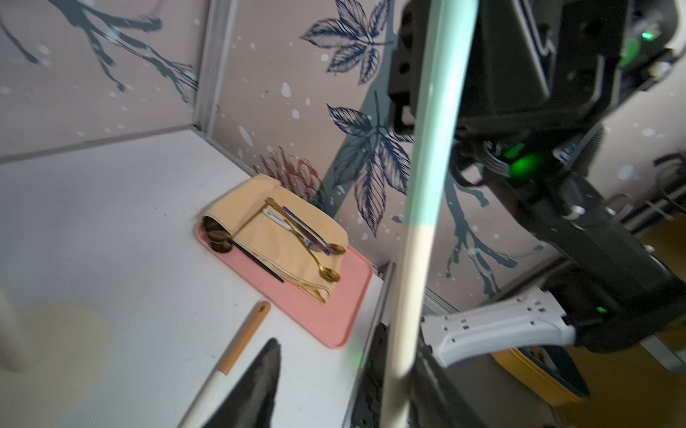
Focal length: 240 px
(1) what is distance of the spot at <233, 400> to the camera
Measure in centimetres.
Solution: About 6 cm.
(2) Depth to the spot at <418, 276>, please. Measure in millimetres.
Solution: About 77 mm.
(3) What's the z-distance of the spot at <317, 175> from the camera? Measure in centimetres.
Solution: About 73 cm.
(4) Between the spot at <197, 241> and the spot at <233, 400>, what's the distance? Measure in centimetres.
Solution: About 49 cm.
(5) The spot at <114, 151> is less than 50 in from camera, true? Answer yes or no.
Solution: Yes.
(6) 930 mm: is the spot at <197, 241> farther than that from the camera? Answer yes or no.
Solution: No.
